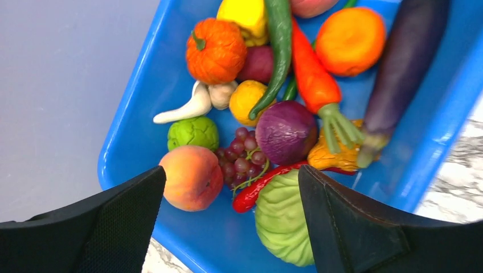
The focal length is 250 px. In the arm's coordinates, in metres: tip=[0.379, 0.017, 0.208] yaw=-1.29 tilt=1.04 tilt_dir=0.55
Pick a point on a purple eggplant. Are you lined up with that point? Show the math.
Purple eggplant: pixel (418, 28)
Spot straight below the gripper: (290, 167)
Error right in the image ≈ 0.133 m
Error up in the image ≈ 0.137 m
Image right, in the arm's axes = (cos(yaw), sin(yaw)) = (cos(-1.29), sin(-1.29)) = (0.277, -0.961)
Image up, in the arm's axes = (-sin(yaw), cos(yaw)) = (0.961, 0.277)
Move = error right × image right + error up × image up = 0.133 × (0.277, -0.961) + 0.137 × (0.961, 0.277) = (0.168, -0.090) m
Target = tip + move = (0.379, 0.017) + (0.168, -0.090) = (0.547, -0.073) m
Length of the move = √(0.168² + (-0.090)²) = 0.191 m
Lined up (within 0.02 m)? 0.191 ≥ 0.02, so no
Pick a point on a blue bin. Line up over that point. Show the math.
Blue bin: pixel (210, 237)
Spot straight below the gripper: (290, 167)
Error right in the image ≈ -0.079 m
Error up in the image ≈ -0.076 m
Image right, in the arm's axes = (cos(yaw), sin(yaw)) = (cos(-1.29), sin(-1.29)) = (0.277, -0.961)
Image up, in the arm's axes = (-sin(yaw), cos(yaw)) = (0.961, 0.277)
Move = error right × image right + error up × image up = -0.079 × (0.277, -0.961) + (-0.076) × (0.961, 0.277) = (-0.095, 0.055) m
Target = tip + move = (0.379, 0.017) + (-0.095, 0.055) = (0.284, 0.072) m
Length of the move = √((-0.095)² + 0.055²) = 0.110 m
Lined up to begin with (within 0.02 m)? 0.110 ≥ 0.02, so no
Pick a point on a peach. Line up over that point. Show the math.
Peach: pixel (193, 186)
Spot straight below the gripper: (290, 167)
Error right in the image ≈ -0.091 m
Error up in the image ≈ -0.020 m
Image right, in the arm's axes = (cos(yaw), sin(yaw)) = (cos(-1.29), sin(-1.29)) = (0.277, -0.961)
Image up, in the arm's axes = (-sin(yaw), cos(yaw)) = (0.961, 0.277)
Move = error right × image right + error up × image up = -0.091 × (0.277, -0.961) + (-0.020) × (0.961, 0.277) = (-0.044, 0.082) m
Target = tip + move = (0.379, 0.017) + (-0.044, 0.082) = (0.335, 0.099) m
Length of the move = √((-0.044)² + 0.082²) = 0.093 m
Lined up to begin with (within 0.02 m)? 0.093 ≥ 0.02, so no
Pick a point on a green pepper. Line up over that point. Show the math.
Green pepper: pixel (279, 12)
Spot straight below the gripper: (290, 167)
Error right in the image ≈ 0.000 m
Error up in the image ≈ 0.173 m
Image right, in the arm's axes = (cos(yaw), sin(yaw)) = (cos(-1.29), sin(-1.29)) = (0.277, -0.961)
Image up, in the arm's axes = (-sin(yaw), cos(yaw)) = (0.961, 0.277)
Move = error right × image right + error up × image up = 0.000 × (0.277, -0.961) + 0.173 × (0.961, 0.277) = (0.166, 0.048) m
Target = tip + move = (0.379, 0.017) + (0.166, 0.048) = (0.545, 0.065) m
Length of the move = √(0.166² + 0.048²) = 0.173 m
Lined up to begin with (within 0.02 m)? 0.173 ≥ 0.02, so no
